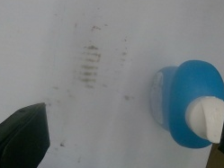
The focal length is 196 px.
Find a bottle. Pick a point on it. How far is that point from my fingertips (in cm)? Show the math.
Where the fingertips would meet: at (131, 110), depth ≈ 11.4 cm
Bottle: at (188, 109), depth ≈ 15.8 cm
Ahead = object depth - fingertip depth = 15.8 - 11.4 = 4.4 cm
Right of the fingertips ≈ 5.0 cm
Down from the fingertips ≈ 0.2 cm
Total distance = sqrt(ahead^2 + right^2 + down^2) = sqrt(4.4^2 + 5.0^2 + 0.2^2) = 6.7 cm
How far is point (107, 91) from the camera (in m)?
0.339
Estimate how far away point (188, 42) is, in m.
0.325
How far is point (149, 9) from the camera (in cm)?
32.3
